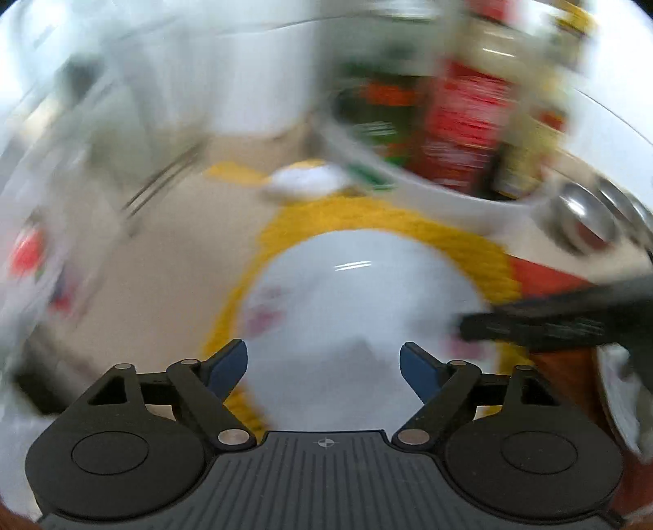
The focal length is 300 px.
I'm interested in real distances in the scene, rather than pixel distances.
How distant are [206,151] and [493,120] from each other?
30.5cm

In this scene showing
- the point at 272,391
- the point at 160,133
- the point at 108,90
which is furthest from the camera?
the point at 160,133

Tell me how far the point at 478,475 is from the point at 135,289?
0.903 feet

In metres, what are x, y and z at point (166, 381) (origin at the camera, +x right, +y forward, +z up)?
(-0.052, 0.086, -0.034)

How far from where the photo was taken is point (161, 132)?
10.26 inches

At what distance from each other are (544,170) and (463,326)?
19.2cm

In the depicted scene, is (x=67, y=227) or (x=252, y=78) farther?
(x=252, y=78)

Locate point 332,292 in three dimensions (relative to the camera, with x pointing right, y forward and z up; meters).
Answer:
(0.004, 0.223, -0.011)

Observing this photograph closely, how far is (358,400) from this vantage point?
178 millimetres

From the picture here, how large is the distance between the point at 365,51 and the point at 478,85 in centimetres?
9.7

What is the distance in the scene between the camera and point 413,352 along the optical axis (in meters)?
0.131

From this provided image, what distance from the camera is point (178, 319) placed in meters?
0.221

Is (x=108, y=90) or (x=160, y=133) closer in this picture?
(x=108, y=90)

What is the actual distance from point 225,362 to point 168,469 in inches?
2.81

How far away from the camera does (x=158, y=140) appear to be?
263 millimetres

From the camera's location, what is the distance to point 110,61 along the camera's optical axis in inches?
7.11

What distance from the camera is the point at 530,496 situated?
34 millimetres

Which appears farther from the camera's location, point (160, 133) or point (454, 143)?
point (160, 133)

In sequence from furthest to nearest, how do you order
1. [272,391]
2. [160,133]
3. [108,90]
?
[160,133] → [108,90] → [272,391]

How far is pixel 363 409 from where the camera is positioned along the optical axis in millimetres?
175

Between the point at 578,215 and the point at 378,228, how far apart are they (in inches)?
12.24

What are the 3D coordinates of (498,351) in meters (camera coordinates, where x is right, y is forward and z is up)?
(0.124, 0.190, -0.053)

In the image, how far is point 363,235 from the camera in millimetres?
242
